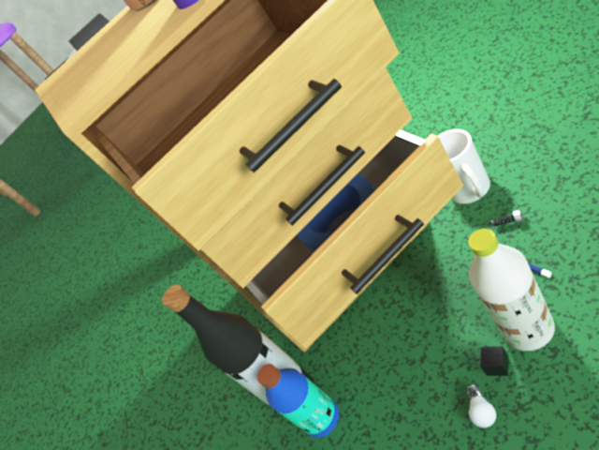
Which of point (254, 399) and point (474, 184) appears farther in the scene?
point (254, 399)

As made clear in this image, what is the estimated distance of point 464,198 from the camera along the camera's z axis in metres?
0.939

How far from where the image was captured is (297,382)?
29.92 inches

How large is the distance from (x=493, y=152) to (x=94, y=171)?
1.359 m

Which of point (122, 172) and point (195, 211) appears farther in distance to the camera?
point (122, 172)

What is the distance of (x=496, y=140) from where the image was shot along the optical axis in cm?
100.2

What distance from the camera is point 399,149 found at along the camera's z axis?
2.368 ft

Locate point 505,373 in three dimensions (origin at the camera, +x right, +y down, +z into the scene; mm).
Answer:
(269, 193, 730)

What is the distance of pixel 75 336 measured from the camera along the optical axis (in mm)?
1322

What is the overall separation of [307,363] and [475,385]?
0.948ft

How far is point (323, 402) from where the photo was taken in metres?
0.798

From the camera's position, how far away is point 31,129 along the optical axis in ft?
8.352

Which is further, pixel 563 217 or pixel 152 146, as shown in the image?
pixel 563 217

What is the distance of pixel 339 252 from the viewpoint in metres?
0.617

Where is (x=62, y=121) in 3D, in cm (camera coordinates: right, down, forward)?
(-27.0, -11.8, 63.6)

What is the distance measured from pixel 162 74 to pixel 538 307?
539mm

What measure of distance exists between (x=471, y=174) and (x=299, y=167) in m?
0.385
